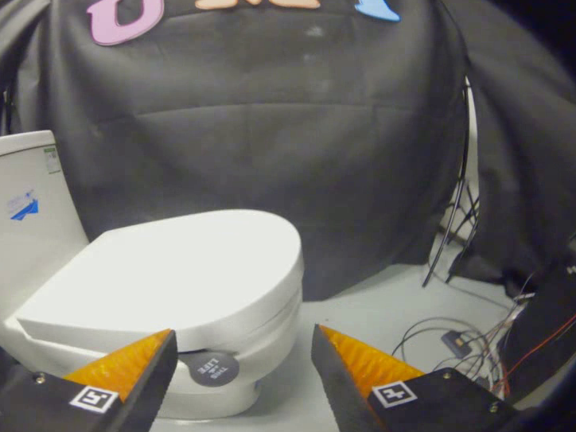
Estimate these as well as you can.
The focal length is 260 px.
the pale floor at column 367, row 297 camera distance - 89 cm
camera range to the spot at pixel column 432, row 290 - 88 cm
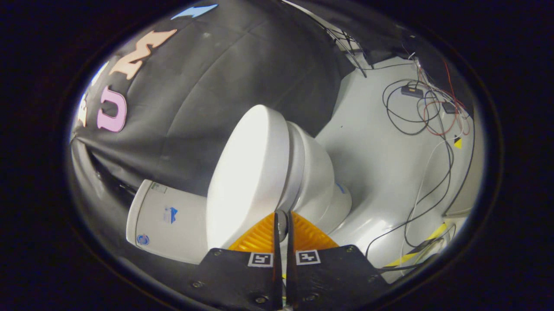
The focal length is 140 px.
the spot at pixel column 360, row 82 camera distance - 67 cm
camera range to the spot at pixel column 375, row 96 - 57 cm
